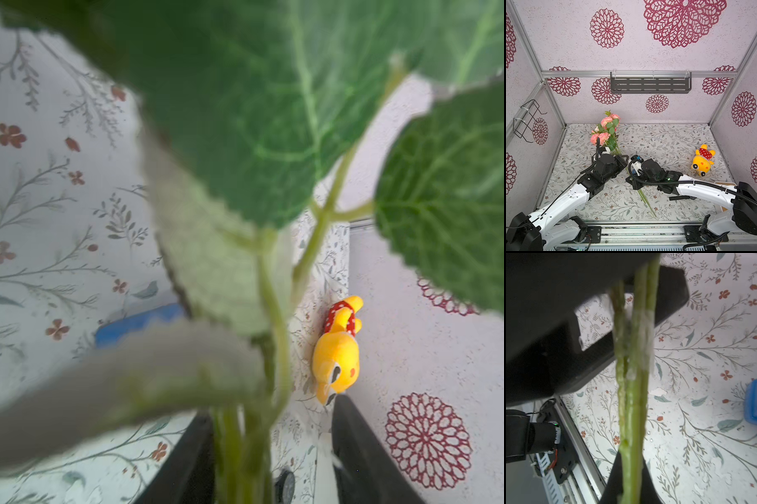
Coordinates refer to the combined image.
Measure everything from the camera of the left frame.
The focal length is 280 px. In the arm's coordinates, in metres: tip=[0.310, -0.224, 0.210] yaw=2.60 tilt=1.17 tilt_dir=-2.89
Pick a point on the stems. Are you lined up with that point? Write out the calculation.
Stems: pixel (245, 454)
Spot straight below the gripper: (40, 366)
Offset right in the image ≈ -0.033 m, after correcting for the viewing angle (in raw pixels, the point is right of the landing spot)
Offset up in the image ≈ 0.000 m
Image right, in the arm's axes = (cos(yaw), sin(yaw)) = (cos(2.60), sin(2.60)) = (-0.857, 0.516)
Image up, in the arm's axes = (-sin(yaw), cos(yaw)) = (-0.516, -0.857)
Move = offset right × image right + offset up × image up = -0.033 × (-0.857, 0.516) + 0.000 × (-0.516, -0.857) = (0.028, -0.017) m
Target = tip + move = (0.310, -0.224) + (0.028, -0.017) = (0.338, -0.241) m
Distance to move = √(0.028² + (-0.017)²) = 0.033 m
Lined up (within 0.02 m)? 0.033 ≥ 0.02, so no
